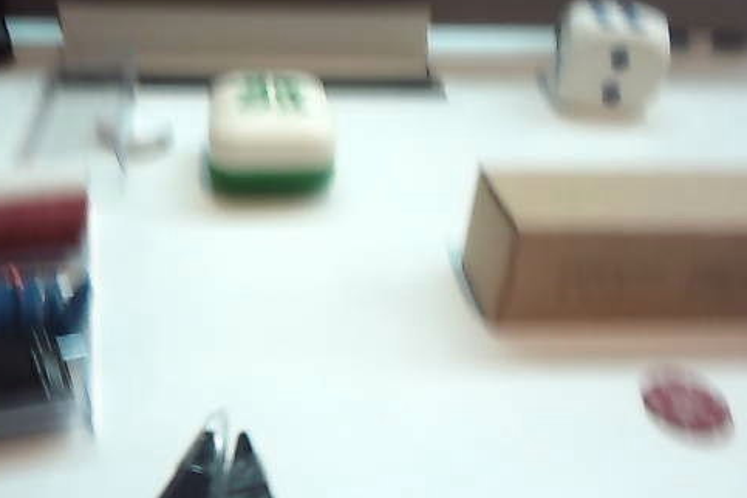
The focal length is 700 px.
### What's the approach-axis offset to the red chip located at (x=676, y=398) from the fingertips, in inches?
7.1 inches

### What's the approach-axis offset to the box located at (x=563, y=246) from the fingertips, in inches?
8.8 inches

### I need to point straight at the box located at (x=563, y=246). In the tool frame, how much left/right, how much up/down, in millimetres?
142 millimetres right, then 118 millimetres down

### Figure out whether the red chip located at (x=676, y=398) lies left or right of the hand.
Right

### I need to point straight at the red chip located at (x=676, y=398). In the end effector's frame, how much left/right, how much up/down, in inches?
7.5 inches right, then 6.8 inches down

